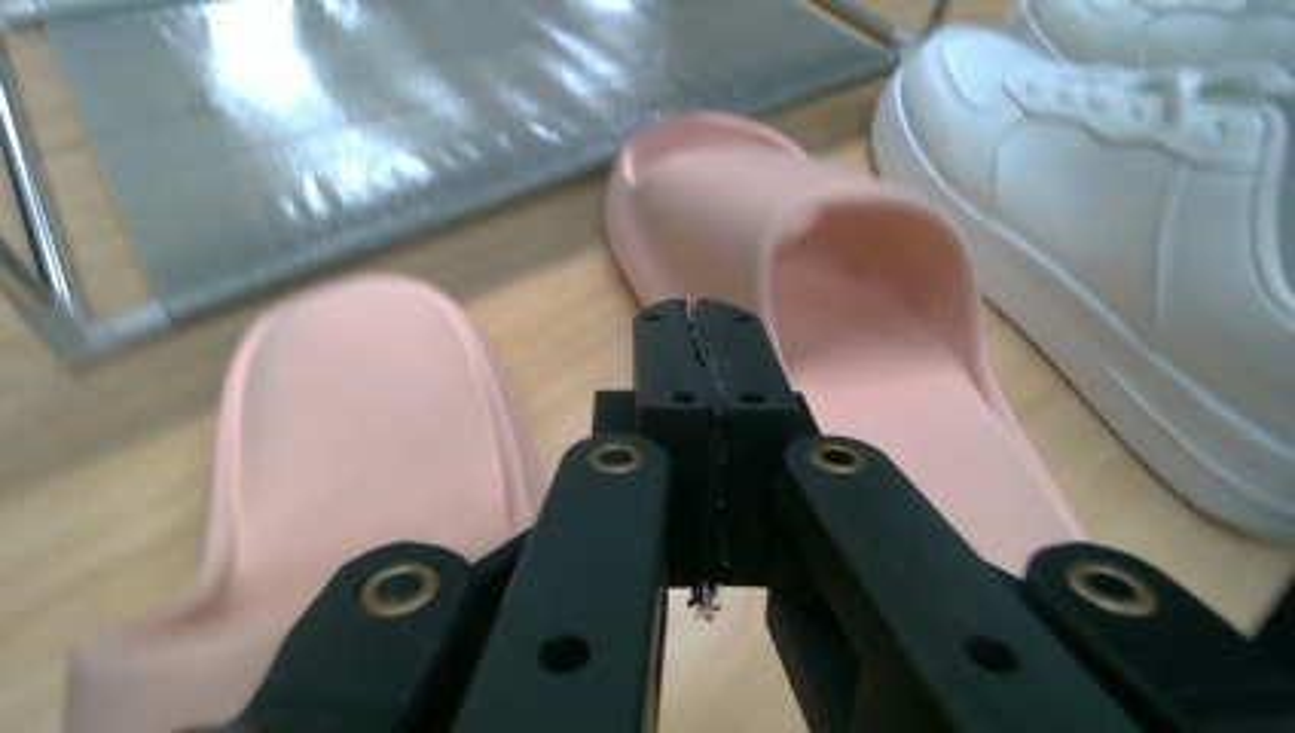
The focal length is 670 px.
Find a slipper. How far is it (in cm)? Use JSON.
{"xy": [752, 227], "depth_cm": 20.0}
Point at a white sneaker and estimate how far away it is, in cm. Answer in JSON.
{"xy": [1107, 175], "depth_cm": 24.6}
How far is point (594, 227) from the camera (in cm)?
30.0
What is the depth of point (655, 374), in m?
0.092
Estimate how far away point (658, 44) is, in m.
0.407
